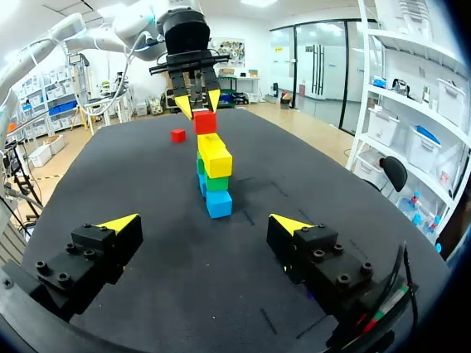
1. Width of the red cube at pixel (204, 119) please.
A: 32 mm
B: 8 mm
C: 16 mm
A
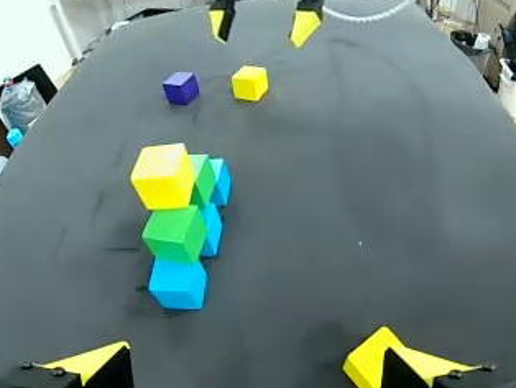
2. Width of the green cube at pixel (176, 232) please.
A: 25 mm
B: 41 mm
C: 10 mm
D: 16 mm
B
